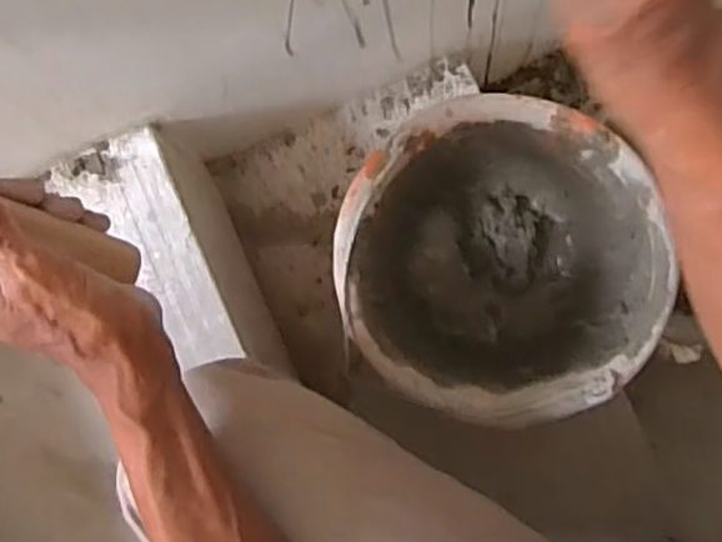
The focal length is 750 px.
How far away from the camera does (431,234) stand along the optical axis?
706 mm

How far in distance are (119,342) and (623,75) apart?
0.252 meters

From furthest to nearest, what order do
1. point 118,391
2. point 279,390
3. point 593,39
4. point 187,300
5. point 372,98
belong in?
point 372,98
point 187,300
point 279,390
point 118,391
point 593,39

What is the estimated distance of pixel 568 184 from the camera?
2.132ft

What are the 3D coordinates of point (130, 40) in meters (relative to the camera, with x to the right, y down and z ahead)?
(-0.151, -0.151, 0.492)

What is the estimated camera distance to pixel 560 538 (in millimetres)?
675

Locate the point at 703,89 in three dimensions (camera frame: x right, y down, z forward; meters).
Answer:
(0.129, -0.068, 0.283)

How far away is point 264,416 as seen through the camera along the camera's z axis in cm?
45.9

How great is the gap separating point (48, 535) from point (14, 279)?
13.10 inches

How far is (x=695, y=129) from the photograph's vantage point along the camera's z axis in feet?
0.937

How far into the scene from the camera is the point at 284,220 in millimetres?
757

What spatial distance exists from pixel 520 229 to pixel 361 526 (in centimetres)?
34.1

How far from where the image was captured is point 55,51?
1.528 ft

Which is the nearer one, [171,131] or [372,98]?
[171,131]

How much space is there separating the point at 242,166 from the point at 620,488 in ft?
1.568

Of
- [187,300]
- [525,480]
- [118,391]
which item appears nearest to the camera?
[118,391]

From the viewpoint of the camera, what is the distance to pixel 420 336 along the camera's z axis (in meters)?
0.709

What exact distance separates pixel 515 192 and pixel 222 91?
277 millimetres

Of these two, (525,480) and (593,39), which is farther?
(525,480)

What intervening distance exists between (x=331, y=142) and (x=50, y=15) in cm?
36.4

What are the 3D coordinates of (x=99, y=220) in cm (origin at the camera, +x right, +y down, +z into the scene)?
(-14.4, -2.8, 41.4)

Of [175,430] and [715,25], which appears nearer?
[715,25]

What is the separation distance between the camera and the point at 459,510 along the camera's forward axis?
1.543 ft
